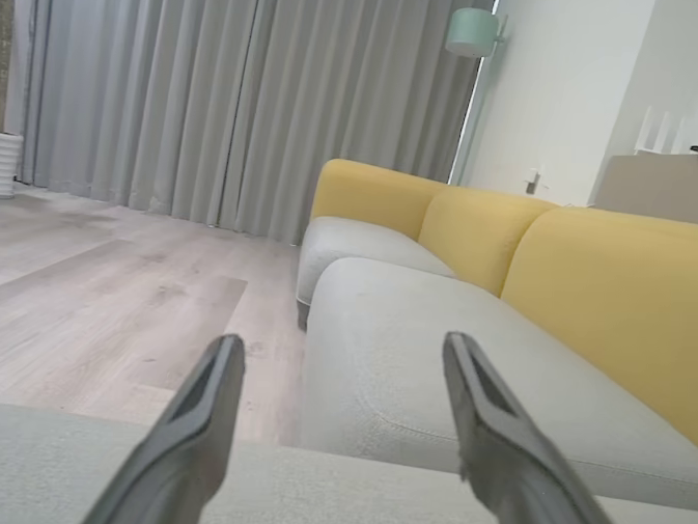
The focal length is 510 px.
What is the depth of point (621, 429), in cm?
70.1
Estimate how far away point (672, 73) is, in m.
1.733
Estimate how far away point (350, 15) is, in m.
3.355
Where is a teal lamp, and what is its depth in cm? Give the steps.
Location: (475, 26)
Endpoints: (449, 28), (500, 38)
Span in the image = √((500 - 449)² + (38 - 28)²) = 52 px
Physical span ≈ 30.2 cm
Distance from the camera = focal length × physical span / span in the image = 510 × 30.2 / 52 = 296.2 cm
